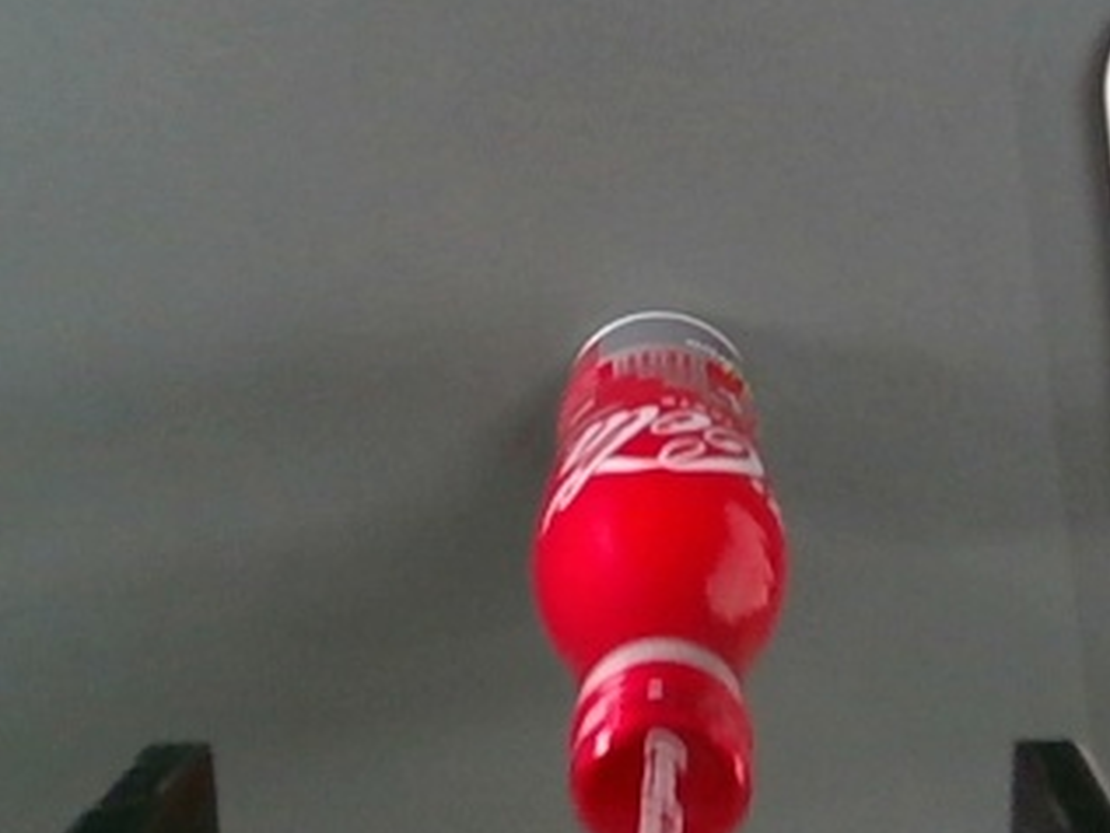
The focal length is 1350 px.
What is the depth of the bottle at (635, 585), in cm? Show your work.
Real size ≈ 4.7 cm
Opposite edges: (534, 569), (776, 608)
Size in the image = √((776 - 534)² + (608 - 569)²) = 245 px
Depth = focal length × real size / size in the image = 1350 × 4.7 / 245 = 25.9 cm
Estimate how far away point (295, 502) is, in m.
0.38
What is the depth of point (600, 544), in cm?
24.4
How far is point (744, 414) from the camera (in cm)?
35.1
